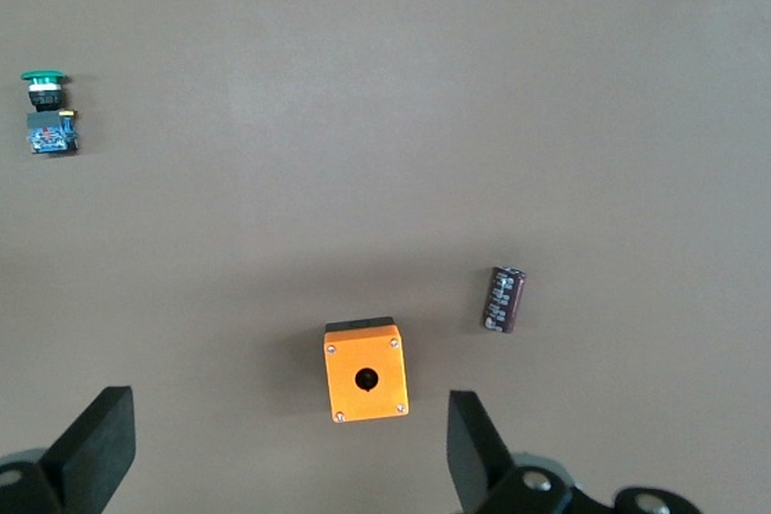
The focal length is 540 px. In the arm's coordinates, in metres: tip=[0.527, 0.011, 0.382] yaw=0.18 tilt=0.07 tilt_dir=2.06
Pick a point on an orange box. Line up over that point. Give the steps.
Orange box: pixel (363, 348)
Going straight down, the gripper lands at: (325, 246)
Gap right in the image ≈ 0.036 m
Gap up in the image ≈ -0.089 m
Image right, in the arm's axes = (cos(yaw), sin(yaw)) = (cos(0.18), sin(0.18)) = (0.984, 0.179)
Image up, in the arm's axes = (-sin(yaw), cos(yaw)) = (-0.179, 0.984)
Move = gap right · image right + gap up · image up = 0.036 · (0.984, 0.179) + (-0.089) · (-0.179, 0.984) = (0.051, -0.081) m
New position = tip + move = (0.527, 0.011) + (0.051, -0.081) = (0.578, -0.070) m
Distance to move = √(0.051² + (-0.081)²) = 0.096 m
Lined up before moving (within 0.02 m)? 0.096 ≥ 0.02, so no
